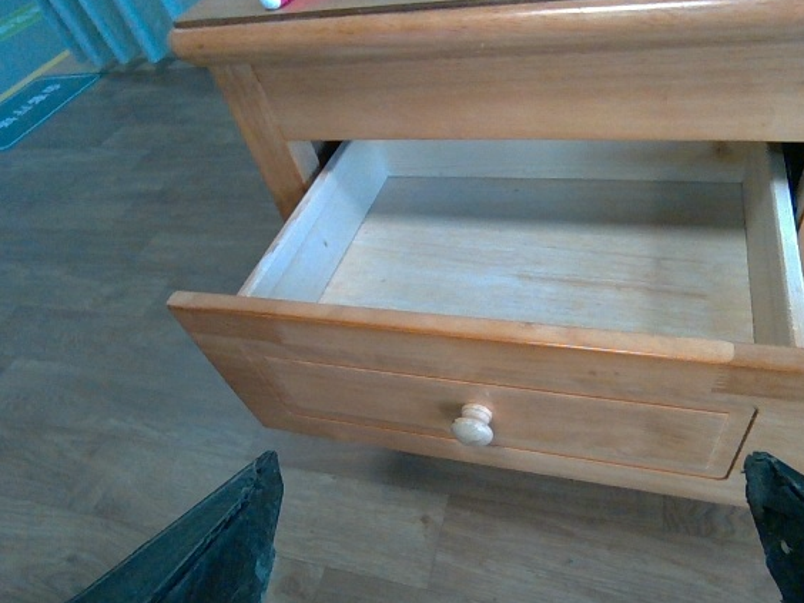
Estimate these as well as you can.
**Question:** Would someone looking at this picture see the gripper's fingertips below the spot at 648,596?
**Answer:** No.

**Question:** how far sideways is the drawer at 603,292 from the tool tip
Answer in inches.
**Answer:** 4.0 in right.

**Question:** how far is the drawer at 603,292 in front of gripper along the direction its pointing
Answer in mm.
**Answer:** Around 316 mm.

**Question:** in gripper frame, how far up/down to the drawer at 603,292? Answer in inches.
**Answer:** 4.5 in down.

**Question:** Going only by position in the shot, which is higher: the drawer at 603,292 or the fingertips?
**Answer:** The drawer at 603,292.

